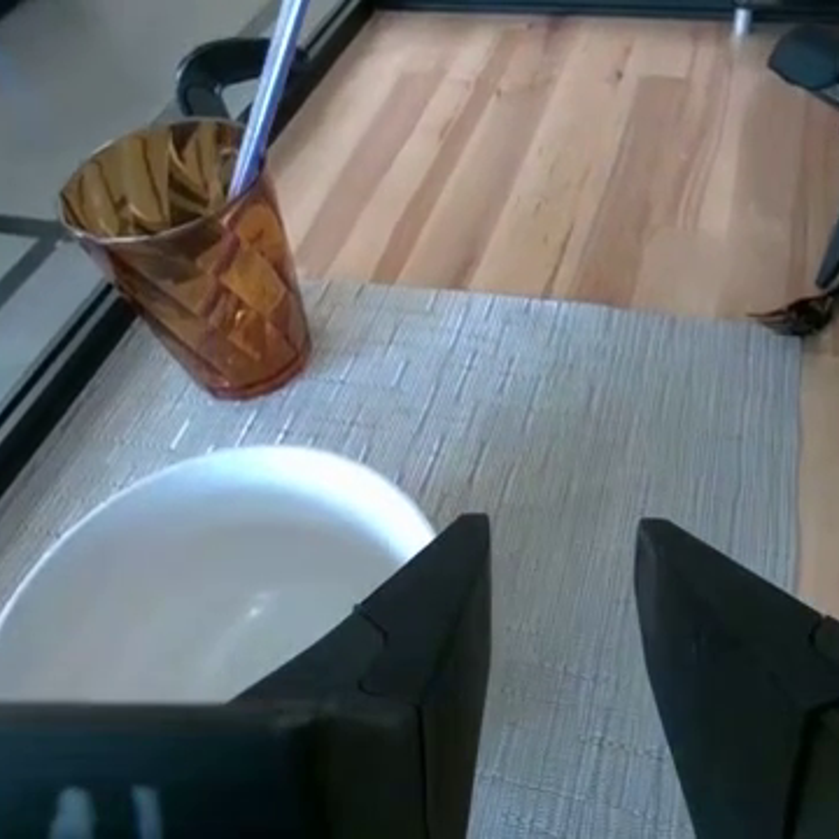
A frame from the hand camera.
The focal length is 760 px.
- Down or up in the picture: which way must the amber faceted cup go to end up at the white bowl near (224, 560)?
A) down
B) up
- A
- Is the white bowl near (224, 560) to be moved right or left in the image to line up with the gripper, which stays still?
A) right
B) left
- A
- jaws right of the amber faceted cup?
A) No
B) Yes
- B
